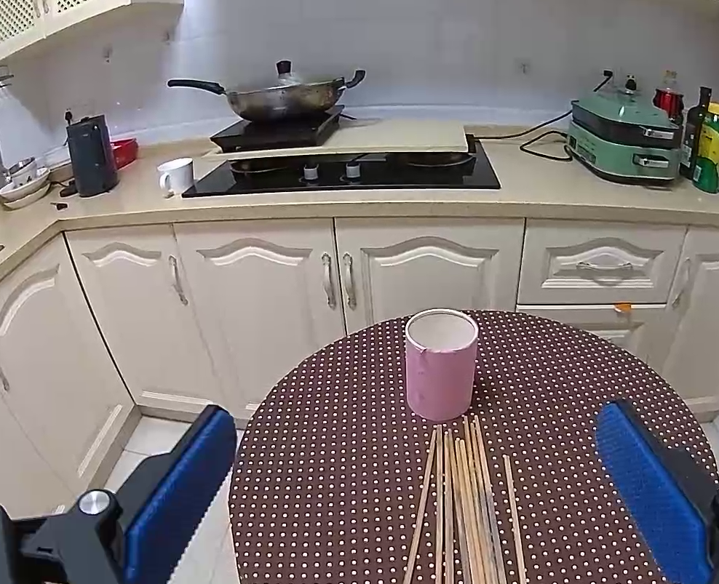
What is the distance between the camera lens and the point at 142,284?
3.591ft

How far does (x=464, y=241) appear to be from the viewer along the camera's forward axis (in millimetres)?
909

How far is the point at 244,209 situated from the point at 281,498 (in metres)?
0.656

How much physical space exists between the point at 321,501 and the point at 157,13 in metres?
1.494

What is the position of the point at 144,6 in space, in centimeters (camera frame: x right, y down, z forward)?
(-66.9, -82.6, 102.0)

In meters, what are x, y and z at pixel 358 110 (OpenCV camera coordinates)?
(-0.013, -0.567, 1.328)

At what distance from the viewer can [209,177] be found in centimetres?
111.2

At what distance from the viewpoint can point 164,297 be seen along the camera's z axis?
110.8 centimetres

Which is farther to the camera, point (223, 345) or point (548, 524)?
point (223, 345)

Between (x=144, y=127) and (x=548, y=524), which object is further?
(x=144, y=127)

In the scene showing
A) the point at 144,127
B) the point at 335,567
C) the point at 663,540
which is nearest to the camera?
the point at 663,540

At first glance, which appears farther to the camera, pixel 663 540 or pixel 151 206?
pixel 151 206

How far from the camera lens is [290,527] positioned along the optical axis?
0.396 metres

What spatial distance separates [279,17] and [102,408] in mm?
1323

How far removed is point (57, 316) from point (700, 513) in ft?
4.352

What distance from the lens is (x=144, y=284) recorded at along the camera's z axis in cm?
109.7

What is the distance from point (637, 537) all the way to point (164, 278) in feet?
3.618

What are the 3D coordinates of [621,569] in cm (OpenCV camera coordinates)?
(23.0, 26.0, 30.1)

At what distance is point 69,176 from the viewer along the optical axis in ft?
4.374

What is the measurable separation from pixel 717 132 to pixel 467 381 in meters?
0.947

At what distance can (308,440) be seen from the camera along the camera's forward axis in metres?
0.497

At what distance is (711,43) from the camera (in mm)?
962

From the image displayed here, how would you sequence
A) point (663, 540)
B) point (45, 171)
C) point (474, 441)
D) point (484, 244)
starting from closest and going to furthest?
point (663, 540)
point (474, 441)
point (484, 244)
point (45, 171)
